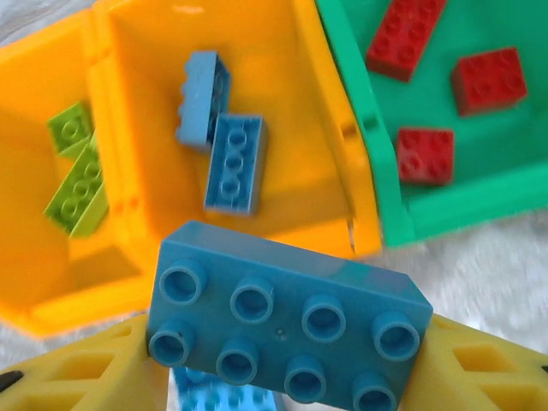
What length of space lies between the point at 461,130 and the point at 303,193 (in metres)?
0.108

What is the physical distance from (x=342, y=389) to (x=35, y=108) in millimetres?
284

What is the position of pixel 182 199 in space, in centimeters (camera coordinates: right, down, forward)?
(-5.8, -0.4, 21.1)

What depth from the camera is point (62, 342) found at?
259 millimetres

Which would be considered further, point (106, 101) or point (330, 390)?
point (106, 101)

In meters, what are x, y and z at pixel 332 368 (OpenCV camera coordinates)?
(0.013, 0.038, 0.077)

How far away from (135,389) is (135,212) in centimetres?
11.5

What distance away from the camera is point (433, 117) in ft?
0.708

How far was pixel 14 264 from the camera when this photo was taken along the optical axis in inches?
8.66

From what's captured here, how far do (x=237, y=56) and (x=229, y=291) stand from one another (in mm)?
217

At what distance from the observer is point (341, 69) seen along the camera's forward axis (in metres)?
0.155

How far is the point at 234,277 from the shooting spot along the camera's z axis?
7.4 centimetres

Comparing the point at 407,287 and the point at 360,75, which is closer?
the point at 407,287

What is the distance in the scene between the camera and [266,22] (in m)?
0.227

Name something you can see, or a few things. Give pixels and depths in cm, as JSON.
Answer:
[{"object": "blue brick", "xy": [286, 320], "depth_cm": 7.5}, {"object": "orange bin", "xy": [291, 86], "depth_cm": 24.0}]

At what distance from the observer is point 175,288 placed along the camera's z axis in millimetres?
76

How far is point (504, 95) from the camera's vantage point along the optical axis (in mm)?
193

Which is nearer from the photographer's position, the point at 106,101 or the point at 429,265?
the point at 106,101
